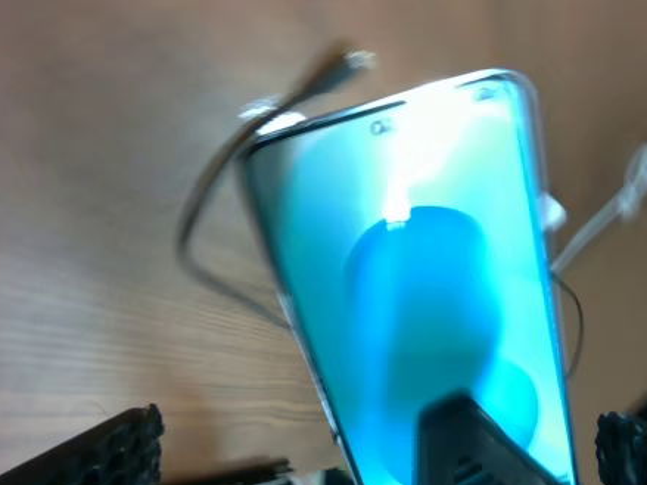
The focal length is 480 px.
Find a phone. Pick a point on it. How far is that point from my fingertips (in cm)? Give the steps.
Where the fingertips would meet: at (383, 434), depth ≈ 9.5 cm
Phone: at (392, 185), depth ≈ 11.6 cm
Forward = object depth - fingertip depth = 11.6 - 9.5 = 2.1 cm
Right of the fingertips ≈ 0.2 cm
Down from the fingertips ≈ -5.3 cm
Straight-line distance = √(forward² + right² + down²) = √(2.1² + 0.2² + (-5.3)²) = 5.7 cm
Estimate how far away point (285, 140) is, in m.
0.11
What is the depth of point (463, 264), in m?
0.13
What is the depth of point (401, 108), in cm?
11.0
